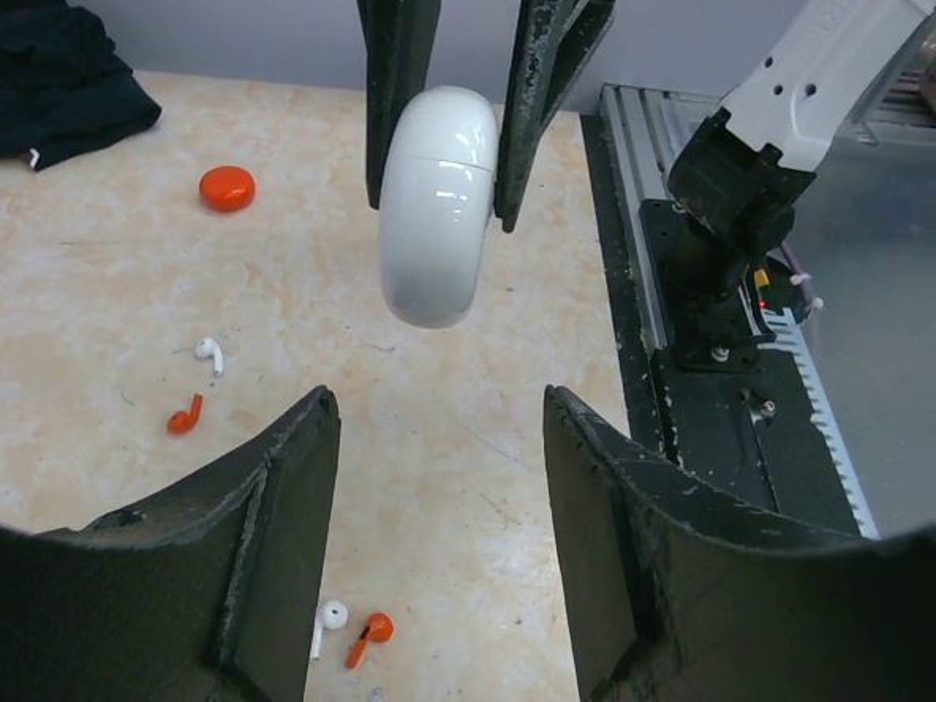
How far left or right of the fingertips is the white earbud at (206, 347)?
174 millimeters to the left
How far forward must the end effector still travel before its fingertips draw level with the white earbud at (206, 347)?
roughly 196 millimeters
